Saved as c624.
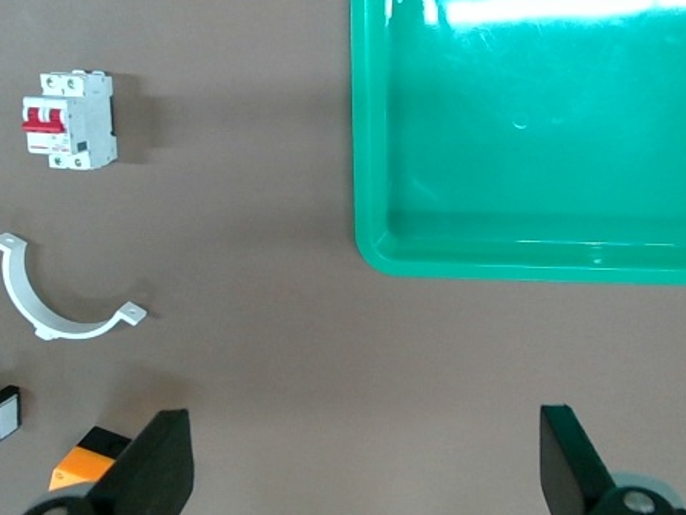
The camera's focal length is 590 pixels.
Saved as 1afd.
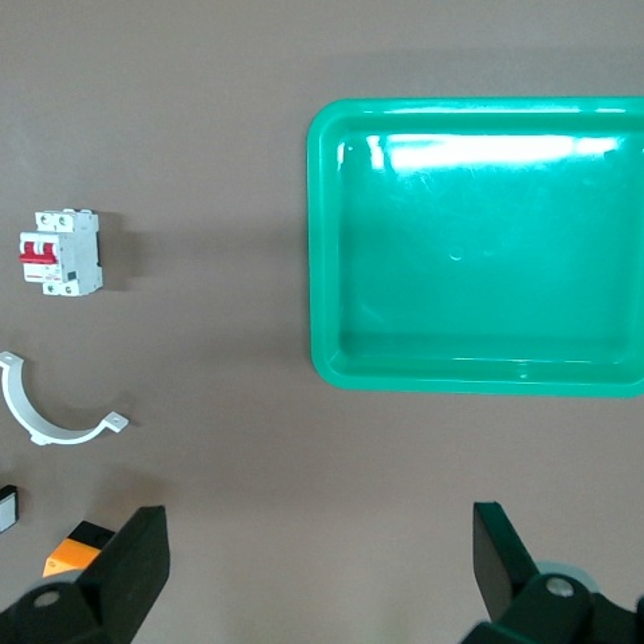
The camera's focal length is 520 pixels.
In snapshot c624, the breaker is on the left.
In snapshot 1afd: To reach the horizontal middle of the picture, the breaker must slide right.
